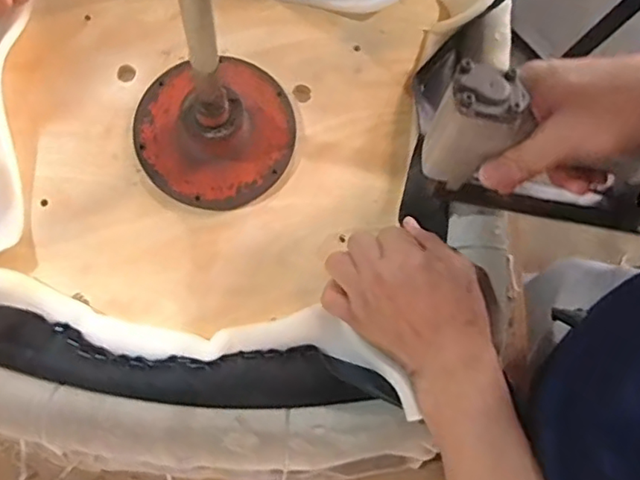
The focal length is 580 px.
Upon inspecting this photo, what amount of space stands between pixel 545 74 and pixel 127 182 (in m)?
0.347

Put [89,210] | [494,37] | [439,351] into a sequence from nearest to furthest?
[439,351]
[89,210]
[494,37]

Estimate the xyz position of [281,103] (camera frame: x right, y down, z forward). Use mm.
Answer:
(-36, -126, 521)

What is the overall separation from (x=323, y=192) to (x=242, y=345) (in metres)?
0.153

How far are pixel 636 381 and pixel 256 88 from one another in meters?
0.363

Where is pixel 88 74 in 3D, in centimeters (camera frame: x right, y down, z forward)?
(-22.2, -15.7, 51.9)

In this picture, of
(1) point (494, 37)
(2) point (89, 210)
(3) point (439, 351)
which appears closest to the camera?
(3) point (439, 351)

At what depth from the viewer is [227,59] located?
20.64 inches

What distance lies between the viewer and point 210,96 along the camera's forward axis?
1.420 ft

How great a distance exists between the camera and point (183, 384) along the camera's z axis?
0.480 m

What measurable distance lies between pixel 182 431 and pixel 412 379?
0.596 ft

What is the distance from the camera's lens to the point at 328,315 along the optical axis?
49.0cm

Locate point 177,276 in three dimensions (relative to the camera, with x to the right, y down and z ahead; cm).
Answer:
(-12.4, 3.2, 49.5)

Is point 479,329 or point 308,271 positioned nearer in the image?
point 479,329

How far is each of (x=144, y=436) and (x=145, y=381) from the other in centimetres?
4.7

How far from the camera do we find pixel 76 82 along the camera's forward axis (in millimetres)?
516

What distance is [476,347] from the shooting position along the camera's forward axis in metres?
0.448

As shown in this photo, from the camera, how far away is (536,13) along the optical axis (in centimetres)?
178.1

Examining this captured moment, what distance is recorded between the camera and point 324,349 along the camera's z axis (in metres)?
0.485

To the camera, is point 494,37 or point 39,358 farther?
point 494,37

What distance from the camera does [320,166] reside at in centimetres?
52.9

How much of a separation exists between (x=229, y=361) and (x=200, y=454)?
0.072 metres

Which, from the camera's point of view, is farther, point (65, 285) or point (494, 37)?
point (494, 37)
